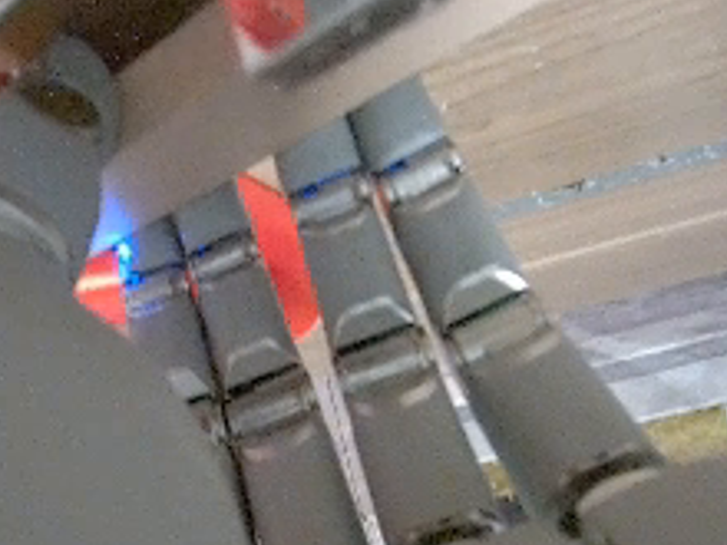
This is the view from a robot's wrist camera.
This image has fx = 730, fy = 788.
Can you tell if the spot at pixel (480, 183) is closer to the camera than the spot at pixel (170, 14)? Write 1 for yes and 0 for no.
0
Where along the depth axis is the spot at pixel (494, 173), counting from the camera (centimeters)? Round it.
roughly 26 centimetres
How far is the spot at pixel (712, 156) from me, looking through this camera (centimeters)? Round it.
roughly 32 centimetres
distance from camera to the spot at pixel (665, 127) (centimeters)? Round it.
roughly 27 centimetres
